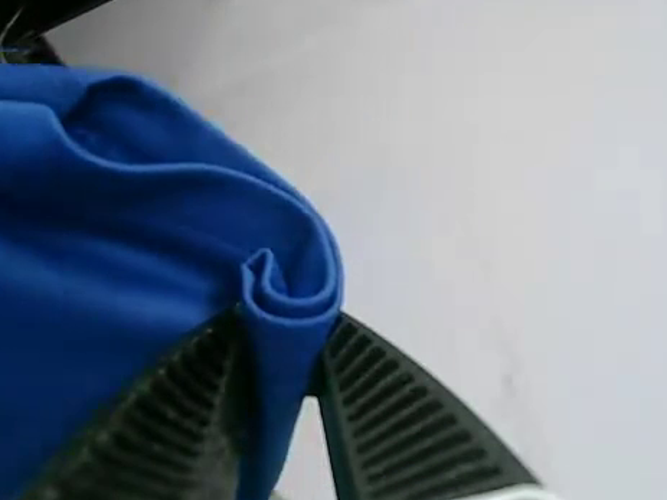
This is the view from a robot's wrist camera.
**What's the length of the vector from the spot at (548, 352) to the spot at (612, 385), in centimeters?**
around 6.6 centimeters

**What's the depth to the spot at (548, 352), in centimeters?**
around 63.4 centimeters

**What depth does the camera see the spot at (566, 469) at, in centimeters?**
around 56.2 centimeters

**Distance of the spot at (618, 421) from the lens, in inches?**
around 22.2 inches

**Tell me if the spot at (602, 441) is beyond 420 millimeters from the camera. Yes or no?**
yes

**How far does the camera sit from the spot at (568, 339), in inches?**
around 24.9 inches

